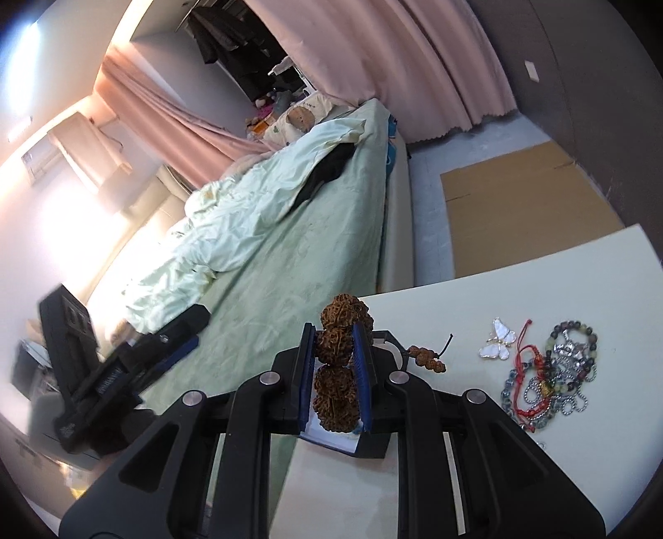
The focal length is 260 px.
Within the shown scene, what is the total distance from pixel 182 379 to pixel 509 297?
672 mm

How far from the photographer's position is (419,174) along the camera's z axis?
131.8cm

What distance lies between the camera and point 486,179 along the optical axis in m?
0.97

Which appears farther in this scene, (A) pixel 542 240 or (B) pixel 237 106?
(B) pixel 237 106

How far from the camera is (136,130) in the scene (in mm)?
1618

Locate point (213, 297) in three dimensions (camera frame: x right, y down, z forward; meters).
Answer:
(-0.348, 0.093, 0.689)

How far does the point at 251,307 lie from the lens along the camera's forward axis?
0.52m

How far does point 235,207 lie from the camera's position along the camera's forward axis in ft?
3.72

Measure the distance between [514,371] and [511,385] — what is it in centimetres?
1.4

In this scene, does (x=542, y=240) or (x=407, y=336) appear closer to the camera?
(x=407, y=336)

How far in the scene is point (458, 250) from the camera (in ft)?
2.79

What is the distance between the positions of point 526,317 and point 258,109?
2.80 metres

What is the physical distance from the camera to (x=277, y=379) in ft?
0.26

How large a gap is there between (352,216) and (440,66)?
118.8 centimetres

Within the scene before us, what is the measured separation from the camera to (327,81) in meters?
1.14

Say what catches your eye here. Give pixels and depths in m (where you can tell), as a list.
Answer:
- black box (369, 450): 0.173 m
- brown rudraksha bead bracelet (337, 373)
- white table (539, 265): 0.211 m
- butterfly pendant (499, 338): 0.199 m

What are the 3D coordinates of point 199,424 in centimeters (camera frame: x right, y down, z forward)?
(-4.0, 4.8, 5.8)

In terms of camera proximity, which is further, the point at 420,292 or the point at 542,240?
the point at 542,240
